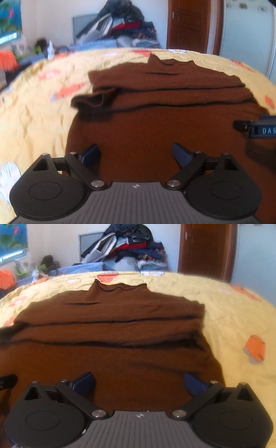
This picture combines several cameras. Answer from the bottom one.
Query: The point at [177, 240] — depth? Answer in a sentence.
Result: The distance between the lens and the point at [177, 240] is 72.2 inches.
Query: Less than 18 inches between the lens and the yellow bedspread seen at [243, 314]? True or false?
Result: True.
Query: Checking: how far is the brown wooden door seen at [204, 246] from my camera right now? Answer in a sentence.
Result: The depth of the brown wooden door seen at [204, 246] is 71.3 inches.
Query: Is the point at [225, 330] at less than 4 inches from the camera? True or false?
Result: False.
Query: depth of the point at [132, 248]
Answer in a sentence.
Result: The camera depth at the point at [132, 248] is 63.2 inches.
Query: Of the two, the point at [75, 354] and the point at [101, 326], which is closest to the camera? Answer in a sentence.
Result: In this photo, of the point at [75, 354] and the point at [101, 326], the one closer to the camera is the point at [75, 354].
